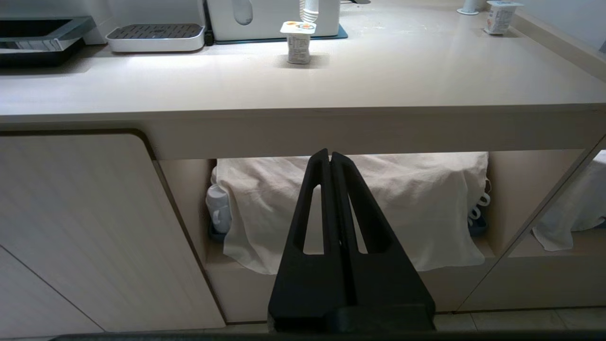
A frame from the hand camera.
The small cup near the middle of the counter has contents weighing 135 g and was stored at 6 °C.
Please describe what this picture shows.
A dark gripper points towards a pale countertop holding small white containers and a metal-topped drip tray, with light cloths hanging in the open compartments below.

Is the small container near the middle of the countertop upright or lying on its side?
Upright

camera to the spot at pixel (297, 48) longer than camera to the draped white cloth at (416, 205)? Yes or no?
no

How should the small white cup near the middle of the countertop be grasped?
Gently, by its sides

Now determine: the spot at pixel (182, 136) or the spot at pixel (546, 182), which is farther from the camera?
the spot at pixel (546, 182)

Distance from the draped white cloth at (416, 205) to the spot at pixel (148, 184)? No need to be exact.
63 cm

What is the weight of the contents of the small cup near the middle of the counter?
135 g

